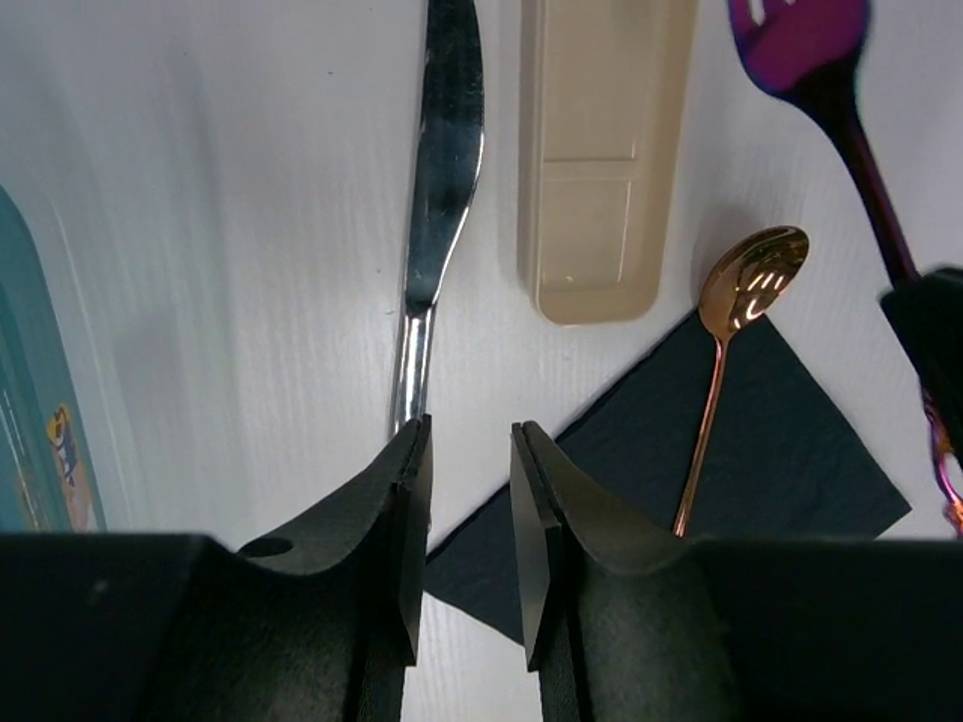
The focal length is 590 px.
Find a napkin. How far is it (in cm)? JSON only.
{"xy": [787, 470], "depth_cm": 29.3}
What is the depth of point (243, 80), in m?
0.182
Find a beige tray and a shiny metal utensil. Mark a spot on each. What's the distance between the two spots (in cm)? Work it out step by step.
Beige tray: at (604, 60), depth ≈ 19.9 cm
Shiny metal utensil: at (754, 274), depth ≈ 21.6 cm
Difference across the image ≈ 9.1 cm
Depth difference = 21.6 − 19.9 = 1.7 cm
Distance = √(difference across the image² + depth difference²) = √(9.1² + 1.7²) = 9.3 cm
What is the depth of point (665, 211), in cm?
22.6
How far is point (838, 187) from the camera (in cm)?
23.5
